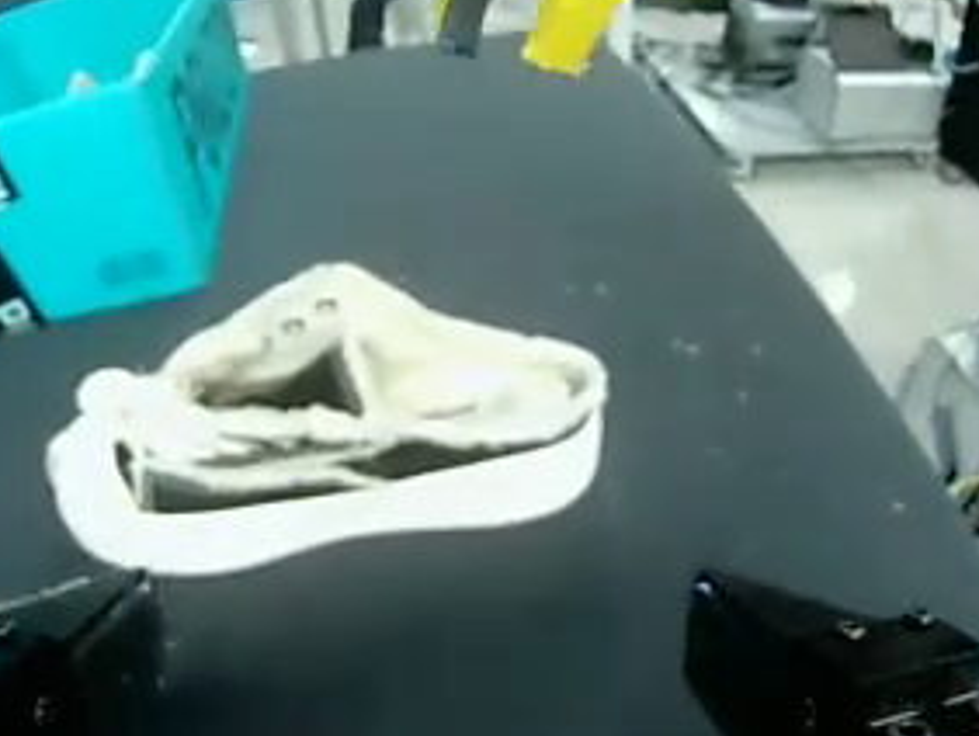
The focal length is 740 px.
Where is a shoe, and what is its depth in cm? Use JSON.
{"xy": [303, 449], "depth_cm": 28.8}
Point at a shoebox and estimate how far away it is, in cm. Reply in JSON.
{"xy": [39, 185], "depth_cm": 41.6}
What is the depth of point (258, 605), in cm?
30.8
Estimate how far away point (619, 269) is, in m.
0.45
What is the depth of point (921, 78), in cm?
166.8
